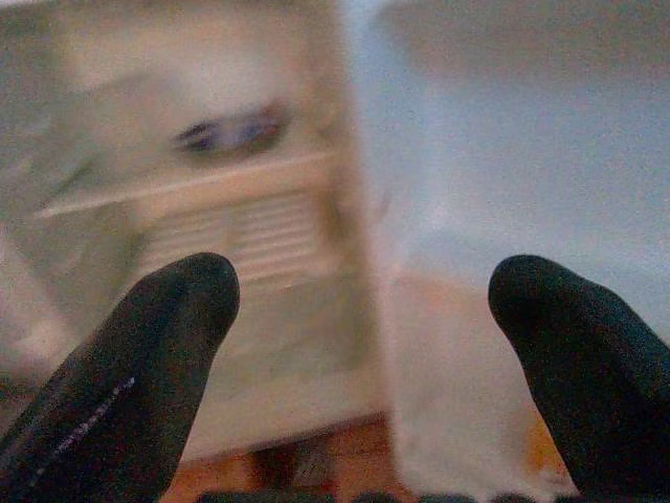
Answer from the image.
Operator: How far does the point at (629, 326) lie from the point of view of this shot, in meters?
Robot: around 0.070 m
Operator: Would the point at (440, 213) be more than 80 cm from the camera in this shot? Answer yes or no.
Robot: no
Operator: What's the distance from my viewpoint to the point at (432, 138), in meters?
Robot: around 0.349 m
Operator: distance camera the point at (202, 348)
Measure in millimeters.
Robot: around 85 mm
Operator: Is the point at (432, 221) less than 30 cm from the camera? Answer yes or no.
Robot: no
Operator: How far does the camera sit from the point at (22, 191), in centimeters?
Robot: around 48.8 cm
